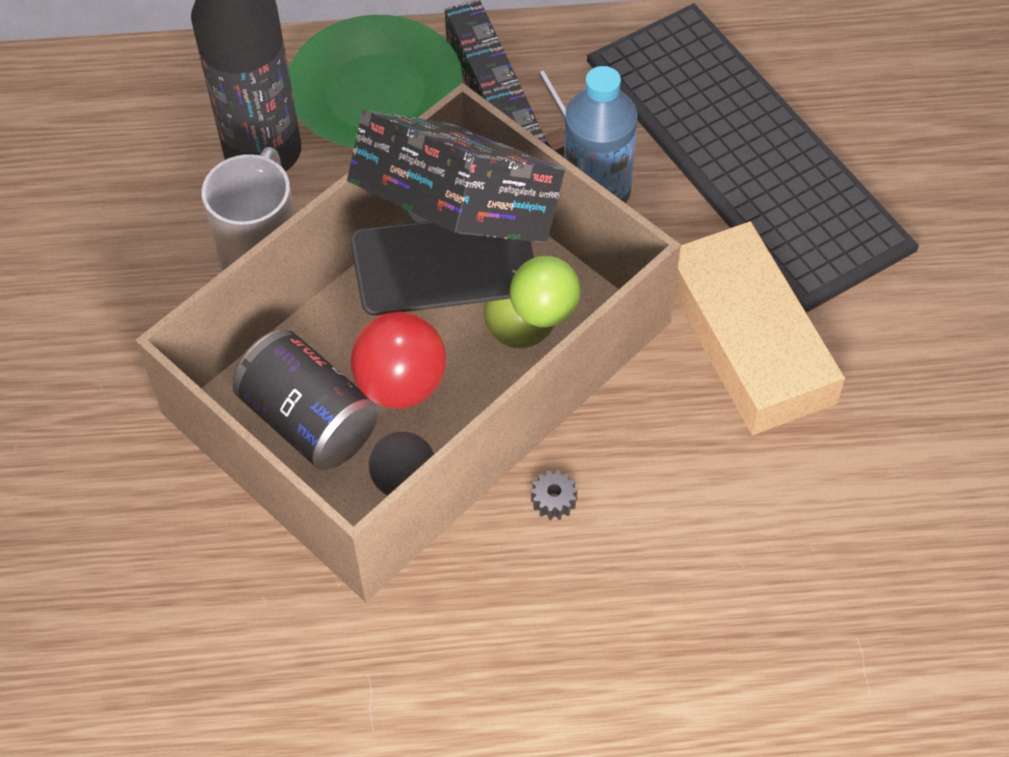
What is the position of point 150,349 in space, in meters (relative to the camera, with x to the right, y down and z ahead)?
(-0.289, -0.024, 1.391)

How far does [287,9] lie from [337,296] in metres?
0.626

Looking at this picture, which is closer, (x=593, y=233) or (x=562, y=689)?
(x=562, y=689)

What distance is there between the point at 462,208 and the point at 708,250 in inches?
11.24

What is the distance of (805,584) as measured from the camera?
1406 millimetres

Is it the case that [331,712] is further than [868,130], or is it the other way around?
[868,130]

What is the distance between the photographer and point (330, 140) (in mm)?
1630

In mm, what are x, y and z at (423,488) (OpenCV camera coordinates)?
(-64, 86, 1343)

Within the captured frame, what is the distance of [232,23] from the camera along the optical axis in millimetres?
1462

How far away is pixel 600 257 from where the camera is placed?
1.543 m

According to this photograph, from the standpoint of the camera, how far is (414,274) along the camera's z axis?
144.3cm

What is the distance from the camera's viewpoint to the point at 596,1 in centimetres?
207.8

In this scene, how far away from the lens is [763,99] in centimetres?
165.5

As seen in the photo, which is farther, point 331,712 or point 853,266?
point 853,266

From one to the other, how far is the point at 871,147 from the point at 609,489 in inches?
17.91

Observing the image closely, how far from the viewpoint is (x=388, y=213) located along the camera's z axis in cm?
156.6

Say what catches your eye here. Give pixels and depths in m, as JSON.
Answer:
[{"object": "plate", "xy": [370, 73], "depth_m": 1.695}, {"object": "can", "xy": [304, 399], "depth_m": 1.416}]

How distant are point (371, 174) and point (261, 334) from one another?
0.192 meters
